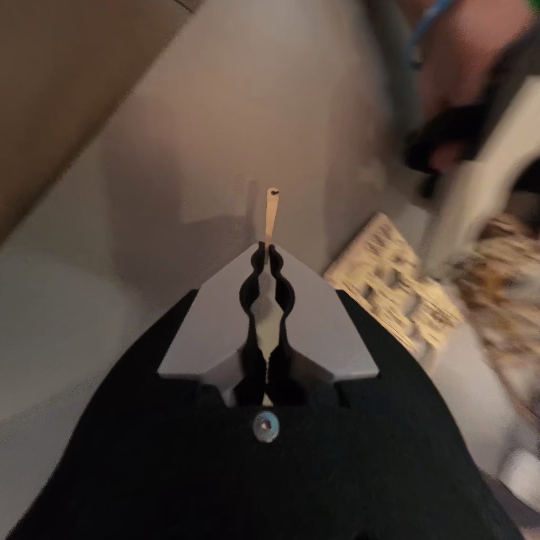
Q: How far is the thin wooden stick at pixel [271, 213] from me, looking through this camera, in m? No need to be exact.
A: Its depth is about 0.15 m.
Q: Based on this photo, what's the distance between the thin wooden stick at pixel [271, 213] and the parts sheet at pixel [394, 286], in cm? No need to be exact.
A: I'd say 16 cm.
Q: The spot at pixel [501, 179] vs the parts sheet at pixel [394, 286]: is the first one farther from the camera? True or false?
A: False.
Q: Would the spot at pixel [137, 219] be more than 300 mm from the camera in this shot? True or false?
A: False.
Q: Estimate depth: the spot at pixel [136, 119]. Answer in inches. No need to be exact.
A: Looks like 6 in.
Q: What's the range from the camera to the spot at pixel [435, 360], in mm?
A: About 259 mm.
